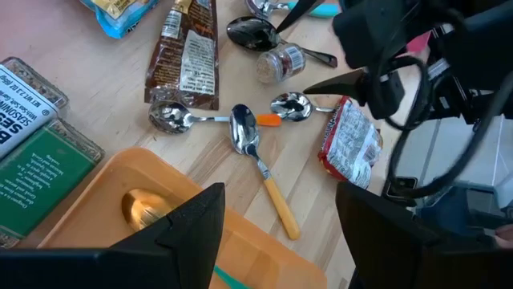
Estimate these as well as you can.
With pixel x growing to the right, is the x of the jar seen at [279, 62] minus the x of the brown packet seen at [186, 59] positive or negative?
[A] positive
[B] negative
[A]
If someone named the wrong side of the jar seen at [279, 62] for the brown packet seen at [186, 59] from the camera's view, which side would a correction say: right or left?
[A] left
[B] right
[A]
